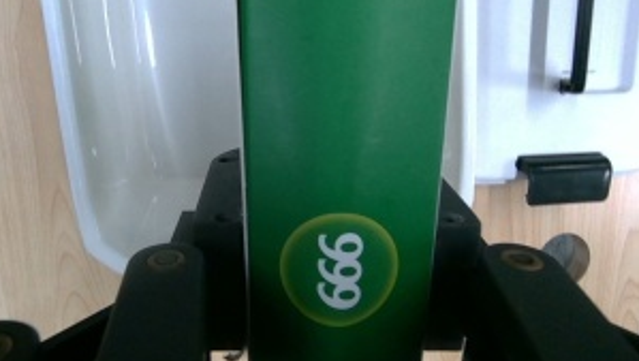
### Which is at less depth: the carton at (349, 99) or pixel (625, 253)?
carton at (349, 99)

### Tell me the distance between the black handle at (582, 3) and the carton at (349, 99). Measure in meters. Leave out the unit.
0.323

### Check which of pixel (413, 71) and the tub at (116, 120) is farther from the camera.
tub at (116, 120)

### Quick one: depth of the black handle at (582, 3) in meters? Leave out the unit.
0.317

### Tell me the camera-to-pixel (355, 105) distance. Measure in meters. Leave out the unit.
0.064

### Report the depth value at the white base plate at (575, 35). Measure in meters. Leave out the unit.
0.323

